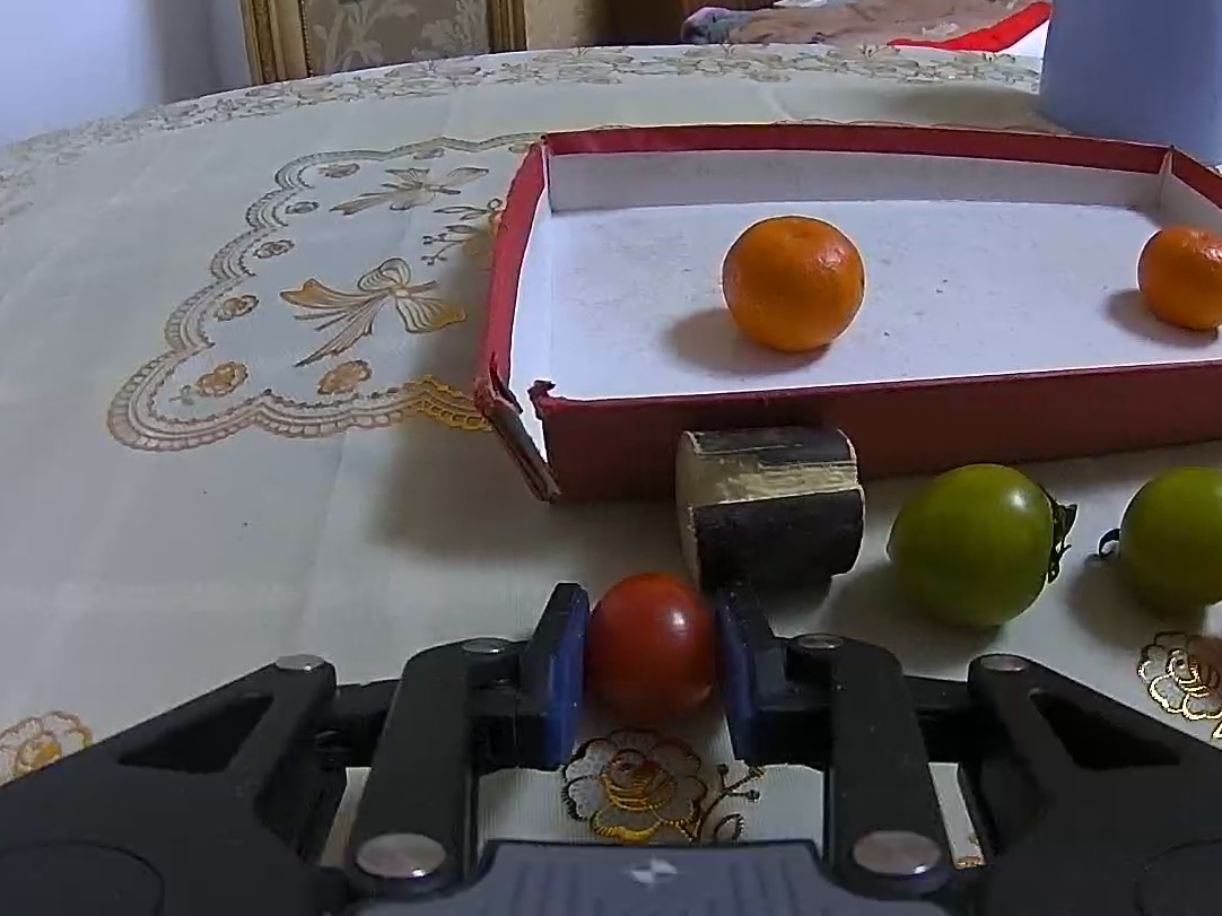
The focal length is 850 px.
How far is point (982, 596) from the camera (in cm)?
15.7
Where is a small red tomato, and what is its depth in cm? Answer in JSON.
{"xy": [648, 643], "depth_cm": 13.5}
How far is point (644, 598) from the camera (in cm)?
14.0
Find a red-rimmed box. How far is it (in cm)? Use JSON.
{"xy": [1000, 338], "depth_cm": 26.7}
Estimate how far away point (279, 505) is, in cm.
20.2
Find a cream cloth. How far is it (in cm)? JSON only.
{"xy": [128, 424], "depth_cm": 23.2}
